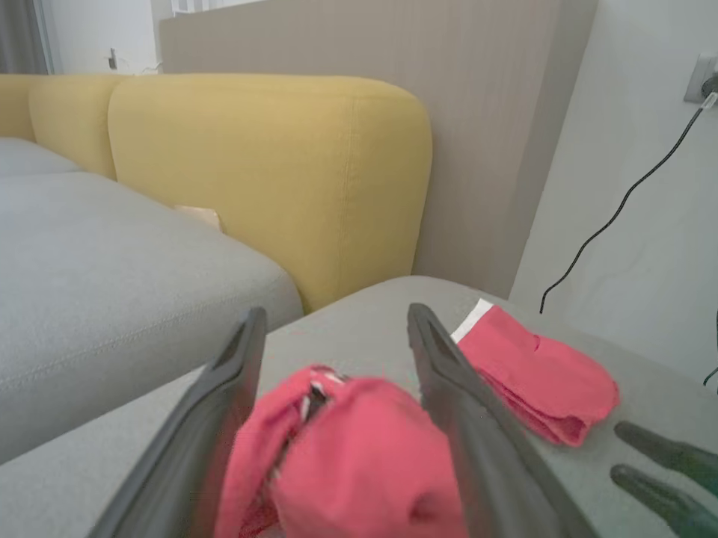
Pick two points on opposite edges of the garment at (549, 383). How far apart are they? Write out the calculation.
Real span ≈ 15.8 cm
Endpoints: (467, 318), (596, 421)
Apparent span = √((596 − 467)² + (421 − 318)²) = 165 px
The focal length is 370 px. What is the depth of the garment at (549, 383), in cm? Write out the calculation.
Depth = focal length × real span ÷ apparent span = 370 × 15.8 ÷ 165 = 35.4 cm
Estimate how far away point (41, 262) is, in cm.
58.9
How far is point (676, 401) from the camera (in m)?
0.405
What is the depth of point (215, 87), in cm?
85.3
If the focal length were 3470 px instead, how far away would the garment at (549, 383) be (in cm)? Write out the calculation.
Depth = focal length × real span ÷ apparent span = 3470 × 15.8 ÷ 165 = 332.3 cm
